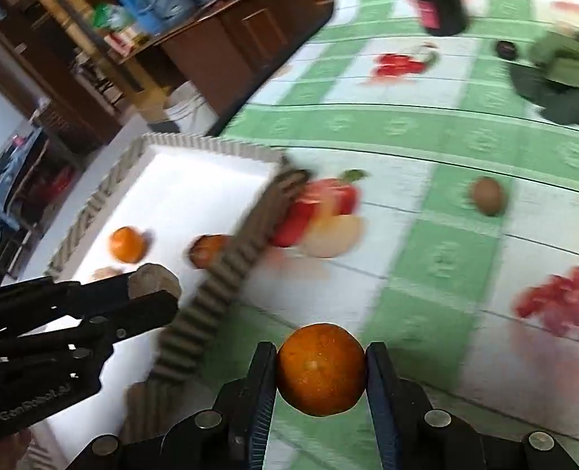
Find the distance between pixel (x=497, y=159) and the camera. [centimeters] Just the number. 20.1
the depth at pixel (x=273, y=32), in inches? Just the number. 49.6
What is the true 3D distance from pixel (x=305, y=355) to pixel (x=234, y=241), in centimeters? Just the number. 12.9
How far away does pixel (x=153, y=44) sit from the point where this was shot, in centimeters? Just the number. 139.3
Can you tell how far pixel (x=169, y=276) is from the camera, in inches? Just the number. 7.5
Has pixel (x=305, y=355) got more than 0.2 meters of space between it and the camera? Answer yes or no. No
